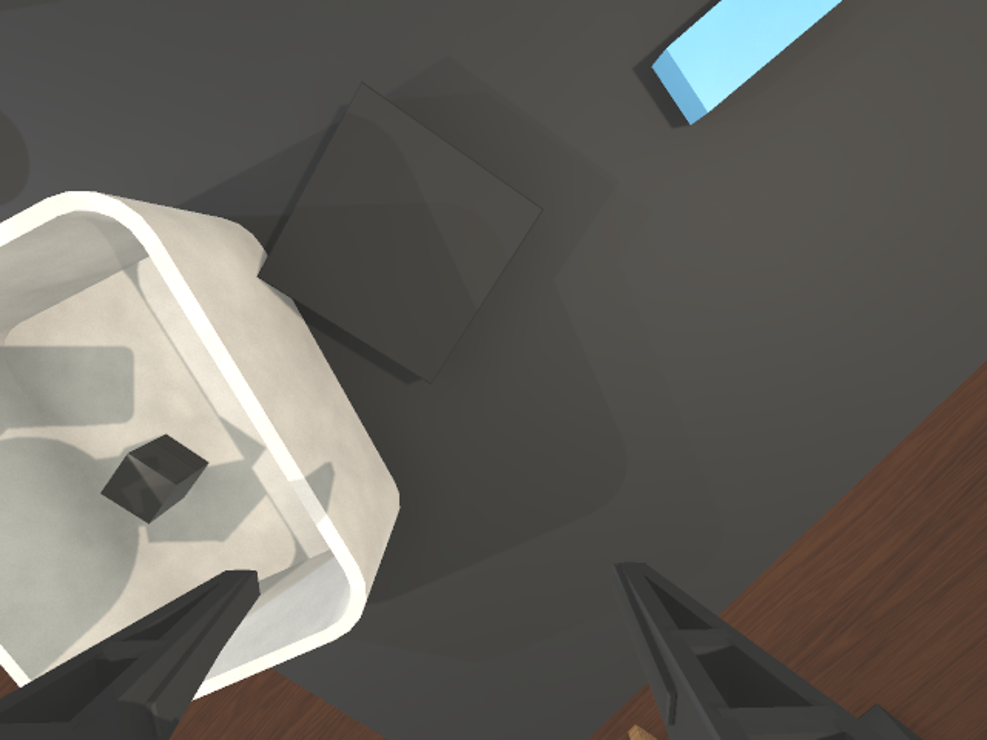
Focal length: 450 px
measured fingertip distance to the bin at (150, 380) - 26.8 cm.
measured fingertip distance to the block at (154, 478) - 24.2 cm.
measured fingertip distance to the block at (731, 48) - 26.8 cm.
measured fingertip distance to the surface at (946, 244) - 34.2 cm.
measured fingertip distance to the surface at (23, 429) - 31.1 cm.
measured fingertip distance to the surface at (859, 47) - 32.9 cm.
